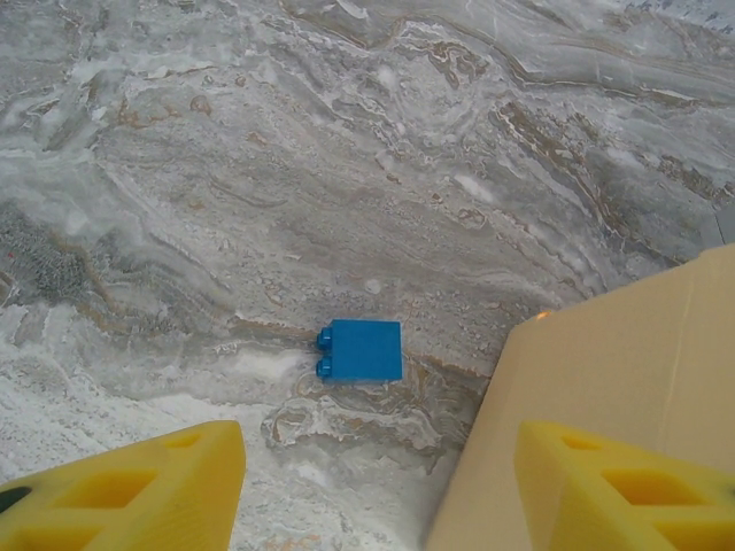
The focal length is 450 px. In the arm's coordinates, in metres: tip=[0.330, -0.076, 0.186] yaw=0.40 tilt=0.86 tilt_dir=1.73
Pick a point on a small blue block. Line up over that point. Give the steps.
Small blue block: pixel (361, 349)
Spot straight below the gripper: (297, 451)
Offset right in the image ≈ 0.028 m
Offset up in the image ≈ 0.052 m
Image right, in the arm's axes = (cos(yaw), sin(yaw)) = (cos(0.40), sin(0.40)) = (0.921, 0.389)
Image up, in the arm's axes = (-sin(yaw), cos(yaw)) = (-0.389, 0.921)
Move = offset right * image right + offset up * image up = 0.028 * (0.921, 0.389) + 0.052 * (-0.389, 0.921) = (0.006, 0.059) m
Goal = tip + move = (0.330, -0.076) + (0.006, 0.059) = (0.336, -0.017) m
Length of the move = sqrt(0.006^2 + 0.059^2) = 0.059 m
Already lined up (within 0.02 m)? 0.059 >= 0.02, so no
